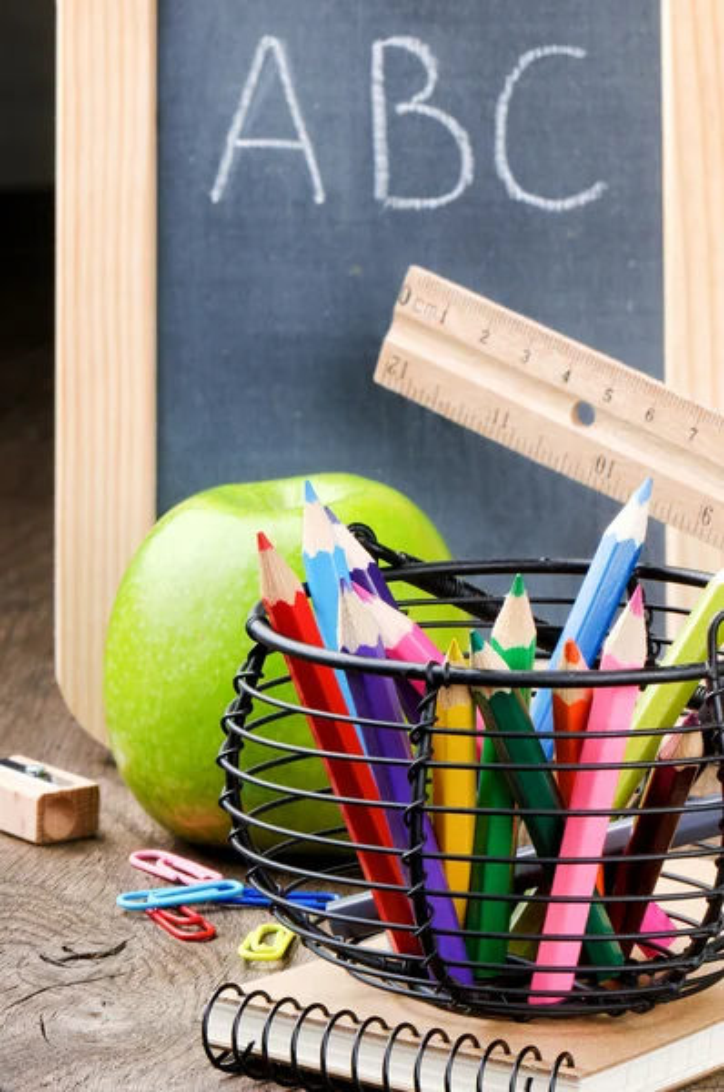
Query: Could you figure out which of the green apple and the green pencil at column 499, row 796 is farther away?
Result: green apple
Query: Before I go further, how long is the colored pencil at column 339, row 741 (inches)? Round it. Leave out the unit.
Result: 3
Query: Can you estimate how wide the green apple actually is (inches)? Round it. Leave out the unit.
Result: 3
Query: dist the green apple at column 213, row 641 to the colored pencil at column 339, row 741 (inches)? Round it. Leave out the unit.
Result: 6
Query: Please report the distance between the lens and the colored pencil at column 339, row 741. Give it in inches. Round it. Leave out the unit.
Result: 17
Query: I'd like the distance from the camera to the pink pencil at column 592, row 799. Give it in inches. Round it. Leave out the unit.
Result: 17
